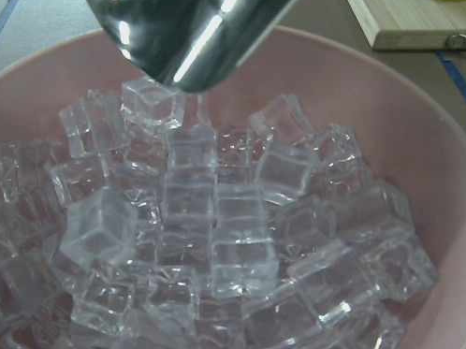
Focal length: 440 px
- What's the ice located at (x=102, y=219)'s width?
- 2.6 centimeters
